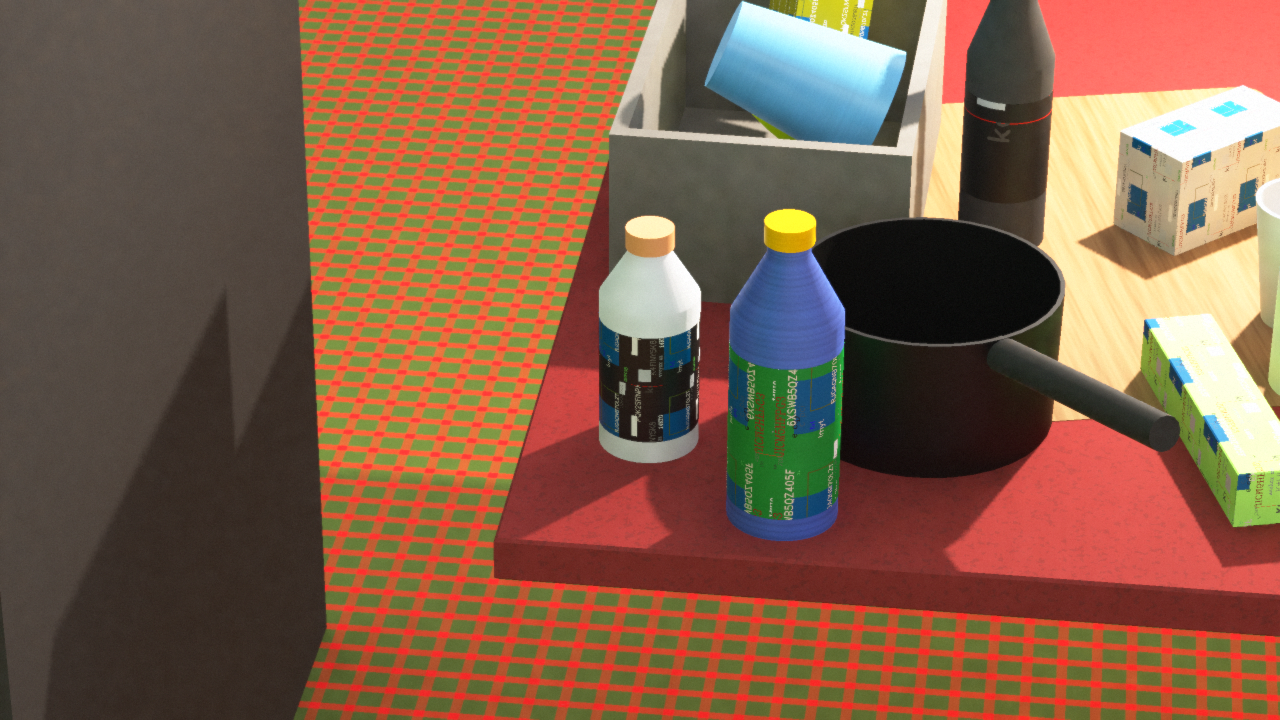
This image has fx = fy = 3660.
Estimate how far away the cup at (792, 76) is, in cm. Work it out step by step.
True span ≈ 11.9 cm
Edge pixels: (716, 53), (888, 107)
Apparent span = √((888 - 716)² + (107 - 53)²) = 180 px
Distance from the camera = focal length × true span / apparent span = 3660 × 11.9 / 180 = 242.0 cm
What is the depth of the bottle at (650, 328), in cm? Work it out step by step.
True span ≈ 15.7 cm
Edge pixels: (650, 216), (650, 462)
Apparent span = 462 - 216 = 246 px
Distance from the camera = focal length × true span / apparent span = 3660 × 15.7 / 246 = 233.6 cm
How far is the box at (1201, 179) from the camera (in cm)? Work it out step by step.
True span ≈ 9.4 cm
Edge pixels: (1176, 110), (1223, 236)
Apparent span = √((1223 - 1176)² + (236 - 110)²) = 134 px
Distance from the camera = focal length × true span / apparent span = 3660 × 9.4 / 134 = 256.7 cm
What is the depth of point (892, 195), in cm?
239.9
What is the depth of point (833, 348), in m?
2.150
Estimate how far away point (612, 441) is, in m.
2.282
